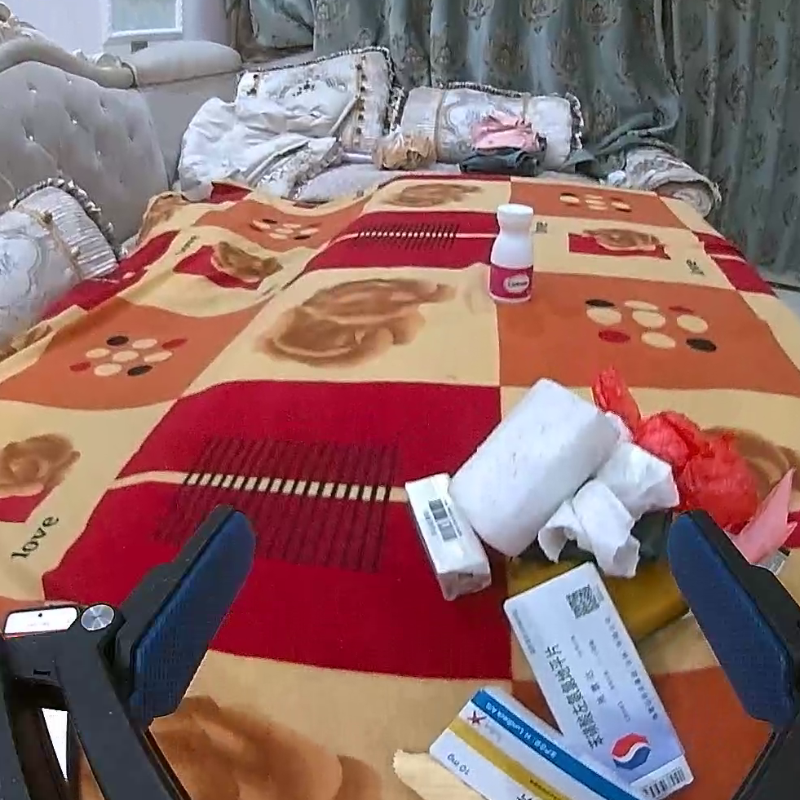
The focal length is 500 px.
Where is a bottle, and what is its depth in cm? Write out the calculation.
Pixel: (510, 250)
Endpoints: (509, 303), (513, 203)
Span in the image = √((513 - 509)² + (303 - 203)²) = 100 px
Real span ≈ 11.1 cm
Distance from the camera = focal length · real span / span in the image = 500 · 11.1 / 100 = 55.5 cm
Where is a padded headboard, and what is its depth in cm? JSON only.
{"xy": [76, 125], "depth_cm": 86.4}
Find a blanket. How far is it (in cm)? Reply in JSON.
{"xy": [285, 361], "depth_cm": 45.7}
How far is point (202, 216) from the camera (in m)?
0.88
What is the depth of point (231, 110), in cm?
152.8
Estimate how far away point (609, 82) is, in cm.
162.8
